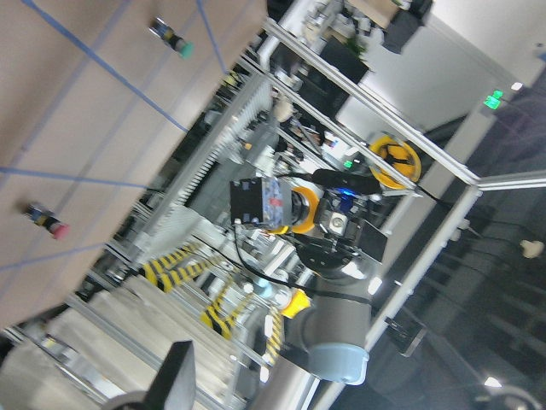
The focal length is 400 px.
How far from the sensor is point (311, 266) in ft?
1.513

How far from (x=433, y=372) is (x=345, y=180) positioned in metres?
0.330

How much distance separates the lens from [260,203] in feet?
1.272

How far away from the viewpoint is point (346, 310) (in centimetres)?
48.8

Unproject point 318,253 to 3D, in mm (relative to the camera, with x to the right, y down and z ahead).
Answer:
(49, 53, 448)

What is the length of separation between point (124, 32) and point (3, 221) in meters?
0.317

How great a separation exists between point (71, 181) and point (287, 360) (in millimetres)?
446

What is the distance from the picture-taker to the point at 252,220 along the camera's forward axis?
1.272 ft

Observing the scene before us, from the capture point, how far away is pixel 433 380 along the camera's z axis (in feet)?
0.445

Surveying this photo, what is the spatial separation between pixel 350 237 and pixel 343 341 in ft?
0.436

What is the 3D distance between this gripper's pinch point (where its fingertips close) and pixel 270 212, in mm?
236

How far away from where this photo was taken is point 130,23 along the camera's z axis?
1.795ft

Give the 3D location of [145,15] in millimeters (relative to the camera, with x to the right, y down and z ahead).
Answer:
(-185, -272, 563)

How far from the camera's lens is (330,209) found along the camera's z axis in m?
0.440

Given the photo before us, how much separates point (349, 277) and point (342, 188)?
10.6cm

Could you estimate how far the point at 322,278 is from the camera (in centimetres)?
48.5

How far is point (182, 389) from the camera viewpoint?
0.425 feet

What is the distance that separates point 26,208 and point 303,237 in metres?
0.431

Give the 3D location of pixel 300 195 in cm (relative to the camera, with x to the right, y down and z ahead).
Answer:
(2.7, -1.2, 41.9)
